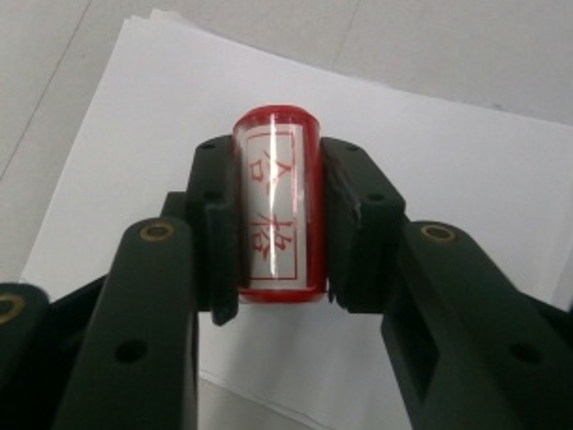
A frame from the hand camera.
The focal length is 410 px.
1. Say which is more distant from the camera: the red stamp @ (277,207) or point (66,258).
Point (66,258), I'd say.
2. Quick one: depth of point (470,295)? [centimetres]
Depth: 6.6 centimetres.
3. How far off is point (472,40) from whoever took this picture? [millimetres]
The depth is 141 millimetres.
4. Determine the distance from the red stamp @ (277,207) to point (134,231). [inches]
Around 1.4 inches.
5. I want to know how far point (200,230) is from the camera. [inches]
Close to 3.3 inches.
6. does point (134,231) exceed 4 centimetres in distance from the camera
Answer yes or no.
yes
